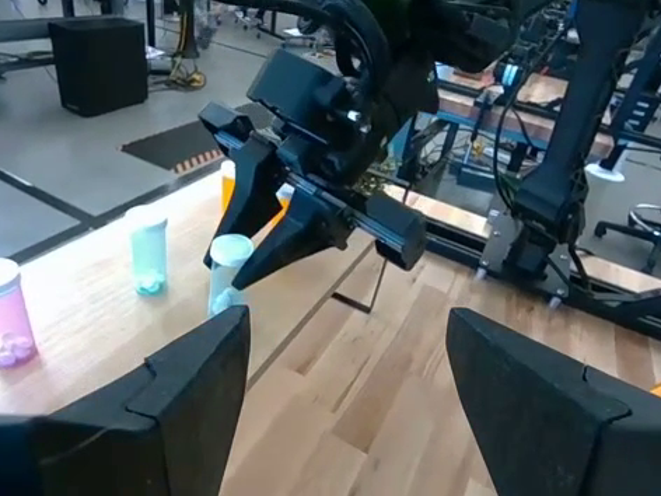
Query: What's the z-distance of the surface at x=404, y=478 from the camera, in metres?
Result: 0.396 metres.
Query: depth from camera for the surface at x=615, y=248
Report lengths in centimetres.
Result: 253.6 centimetres.
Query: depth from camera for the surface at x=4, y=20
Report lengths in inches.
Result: 108.9 inches.
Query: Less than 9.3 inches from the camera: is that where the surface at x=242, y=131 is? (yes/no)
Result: No.
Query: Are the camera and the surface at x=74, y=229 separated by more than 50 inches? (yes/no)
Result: Yes.
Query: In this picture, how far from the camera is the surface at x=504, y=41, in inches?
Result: 10.9 inches.
